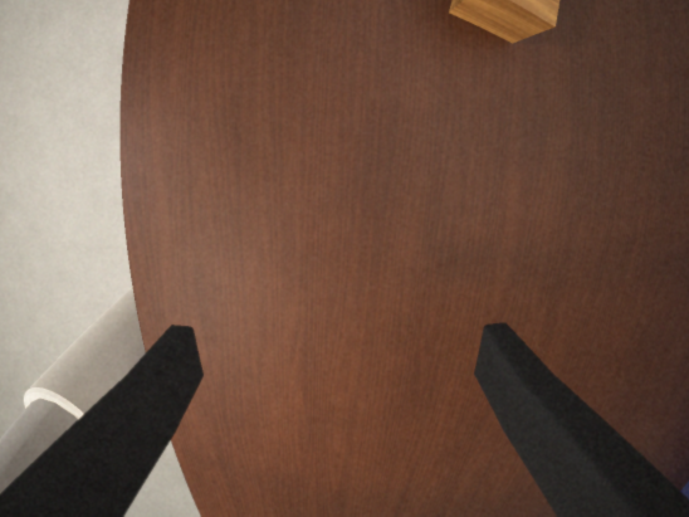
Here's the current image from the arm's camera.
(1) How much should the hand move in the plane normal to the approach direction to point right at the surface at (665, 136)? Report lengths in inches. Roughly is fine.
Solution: right: 10 inches, then up: 3 inches
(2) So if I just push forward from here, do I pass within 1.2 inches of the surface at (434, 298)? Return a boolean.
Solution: false
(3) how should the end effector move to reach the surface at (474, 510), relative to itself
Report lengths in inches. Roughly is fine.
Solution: right: 6 inches, then down: 12 inches, then forward: 4 inches
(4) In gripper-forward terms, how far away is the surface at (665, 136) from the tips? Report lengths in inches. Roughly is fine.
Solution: roughly 5 inches
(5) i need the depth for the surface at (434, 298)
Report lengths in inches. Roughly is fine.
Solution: roughly 8 inches
